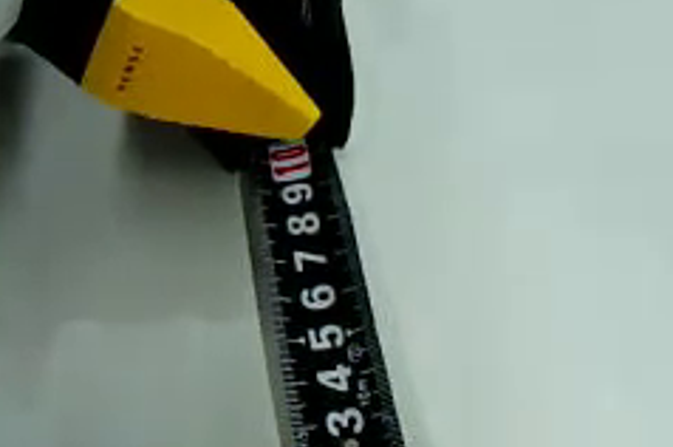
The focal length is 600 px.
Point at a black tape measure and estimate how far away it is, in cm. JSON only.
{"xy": [343, 431], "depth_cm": 11.5}
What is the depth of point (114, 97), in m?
0.118
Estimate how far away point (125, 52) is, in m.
0.110
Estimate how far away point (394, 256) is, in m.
0.156
